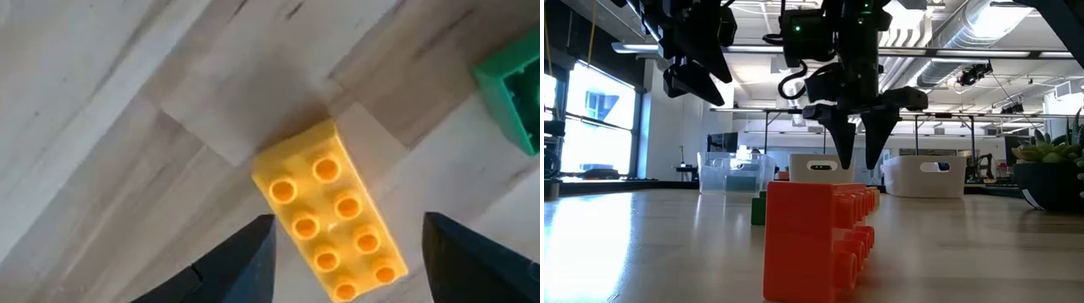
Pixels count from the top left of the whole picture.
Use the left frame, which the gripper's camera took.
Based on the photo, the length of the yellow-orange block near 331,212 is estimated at 0.067 m.
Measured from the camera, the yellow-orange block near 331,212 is 0.143 m away.
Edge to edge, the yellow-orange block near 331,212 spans 0.031 m.
